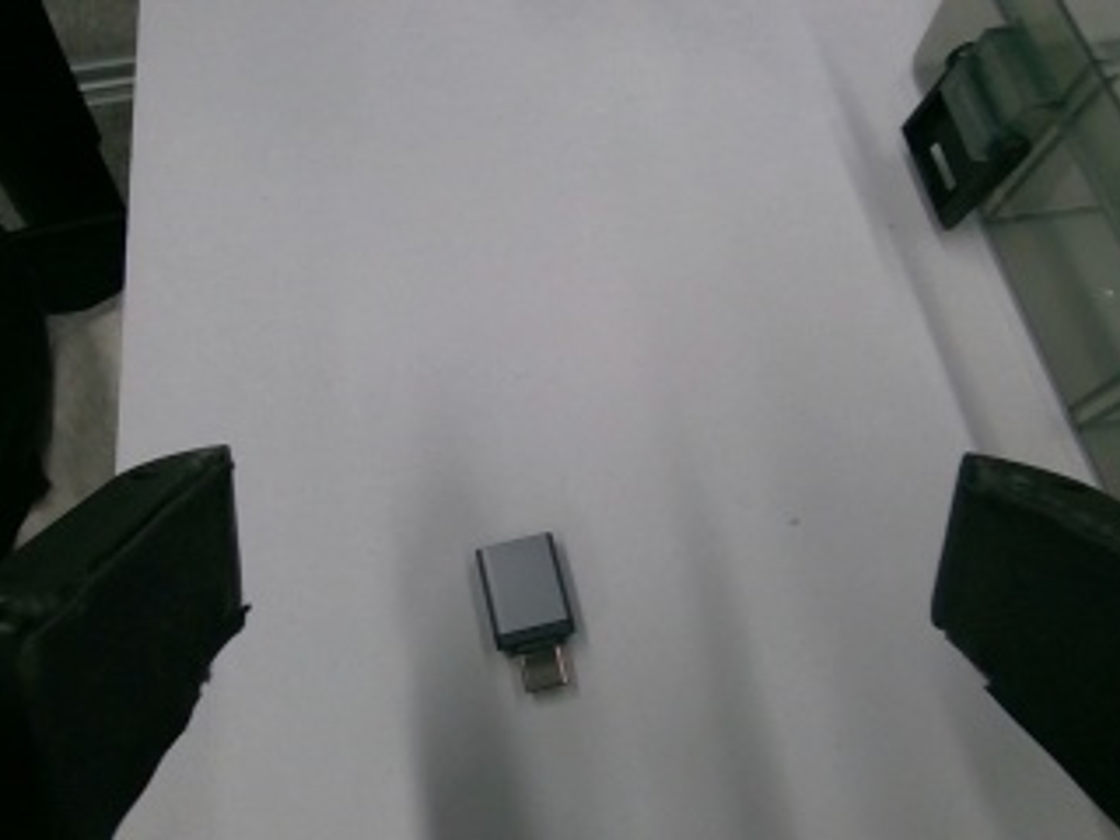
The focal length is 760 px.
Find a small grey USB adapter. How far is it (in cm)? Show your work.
Location: (523, 582)
Endpoints: (513, 540), (546, 687)
Apparent span = sqrt((546 - 513)^2 + (687 - 540)^2) = 151 px
Actual span: about 2.6 cm
Distance = focal length * actual span / apparent span = 760 * 2.6 / 151 = 13.1 cm
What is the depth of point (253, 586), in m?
0.144
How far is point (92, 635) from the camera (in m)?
0.063
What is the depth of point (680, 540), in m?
0.143
